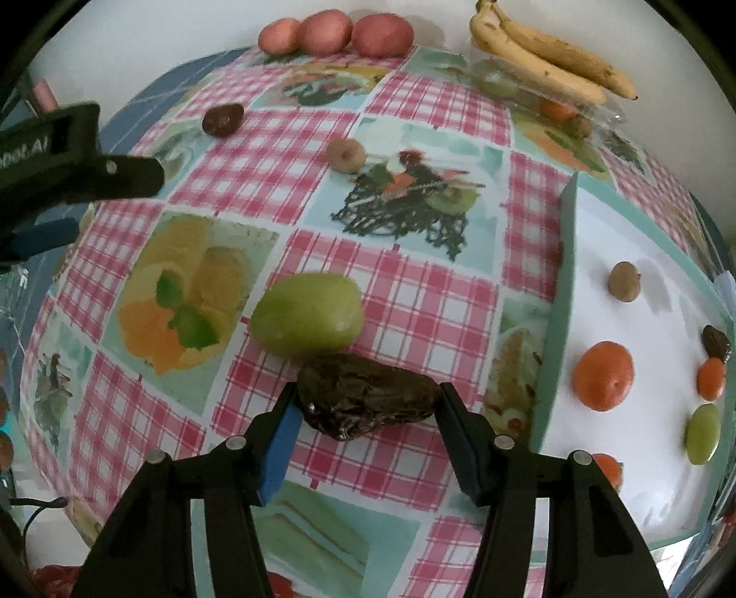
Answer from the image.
- camera-to-dark wrinkled date @ [368, 404] distance: 99 millimetres
- width across the green grape-like fruit @ [307, 313]: 36 millimetres
- the green grape-like fruit @ [307, 313] depth (from camera): 112 millimetres
- range the orange fruit @ [602, 375] to the dark wrinkled date @ [368, 404]: 112 millimetres
